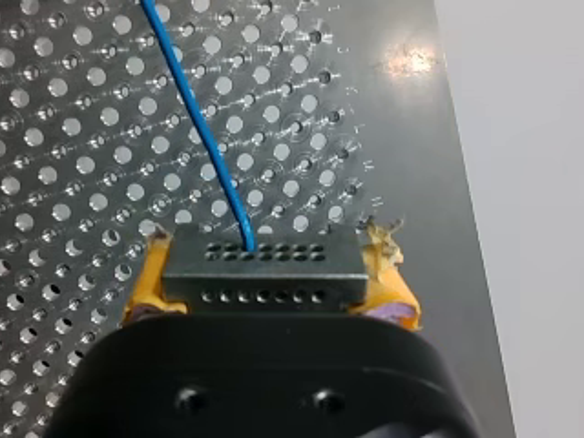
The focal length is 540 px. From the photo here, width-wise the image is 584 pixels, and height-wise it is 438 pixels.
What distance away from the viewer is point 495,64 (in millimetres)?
298

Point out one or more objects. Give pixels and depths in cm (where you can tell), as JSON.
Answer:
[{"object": "perforated table", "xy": [15, 183], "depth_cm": 27.8}, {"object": "connector", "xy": [260, 258]}, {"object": "blue cable", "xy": [205, 135]}]

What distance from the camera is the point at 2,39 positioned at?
264mm

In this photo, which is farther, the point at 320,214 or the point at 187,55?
the point at 320,214

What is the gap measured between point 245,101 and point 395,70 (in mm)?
79

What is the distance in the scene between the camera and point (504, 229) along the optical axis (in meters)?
0.32

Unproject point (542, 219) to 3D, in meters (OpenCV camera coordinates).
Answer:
(0.141, 0.001, 0.317)

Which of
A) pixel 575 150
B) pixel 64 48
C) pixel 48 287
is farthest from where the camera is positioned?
pixel 575 150

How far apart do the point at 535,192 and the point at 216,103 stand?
0.18m

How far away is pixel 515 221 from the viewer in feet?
1.04

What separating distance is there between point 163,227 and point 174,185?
23 mm

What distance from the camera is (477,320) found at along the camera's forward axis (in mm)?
318

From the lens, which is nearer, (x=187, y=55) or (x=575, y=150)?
(x=187, y=55)

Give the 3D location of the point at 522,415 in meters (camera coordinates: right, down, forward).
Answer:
(0.140, 0.119, 0.340)

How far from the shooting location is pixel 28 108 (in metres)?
0.27

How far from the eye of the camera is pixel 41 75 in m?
0.27

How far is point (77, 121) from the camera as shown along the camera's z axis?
0.903ft
